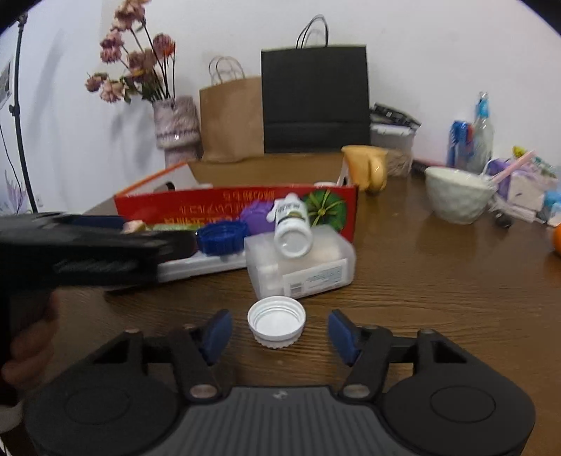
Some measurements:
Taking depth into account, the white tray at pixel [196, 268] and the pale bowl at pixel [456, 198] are 35.0 cm apart.
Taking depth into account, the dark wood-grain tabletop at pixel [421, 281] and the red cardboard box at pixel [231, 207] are 21.8 cm apart.
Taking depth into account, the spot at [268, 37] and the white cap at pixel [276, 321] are 74.0 cm apart.
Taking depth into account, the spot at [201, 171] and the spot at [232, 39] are 44.6 cm apart.
